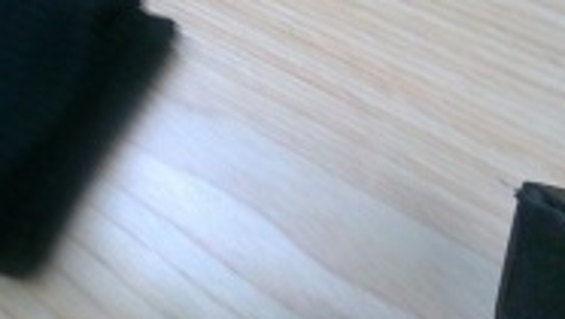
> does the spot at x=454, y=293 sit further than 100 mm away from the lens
Yep.
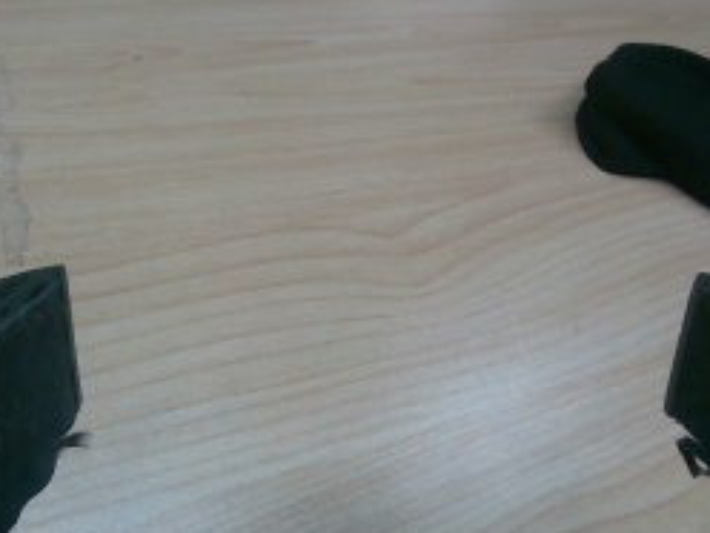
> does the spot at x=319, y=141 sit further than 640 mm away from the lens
Nope.
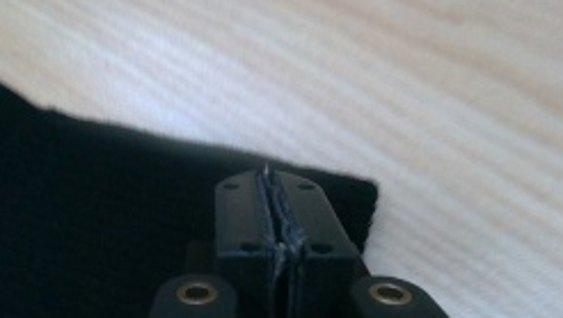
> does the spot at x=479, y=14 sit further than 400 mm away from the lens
Nope.
